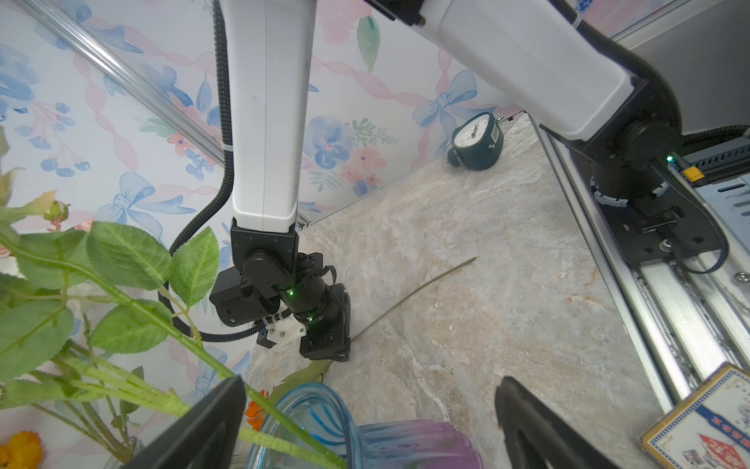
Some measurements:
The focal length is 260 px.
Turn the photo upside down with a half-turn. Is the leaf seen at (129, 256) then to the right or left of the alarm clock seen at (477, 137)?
Right.
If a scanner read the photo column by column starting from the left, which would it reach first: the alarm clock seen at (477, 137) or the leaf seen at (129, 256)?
The leaf.
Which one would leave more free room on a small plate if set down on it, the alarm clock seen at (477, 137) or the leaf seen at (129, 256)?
The leaf.
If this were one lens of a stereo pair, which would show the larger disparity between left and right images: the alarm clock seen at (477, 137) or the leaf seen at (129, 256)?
The leaf.
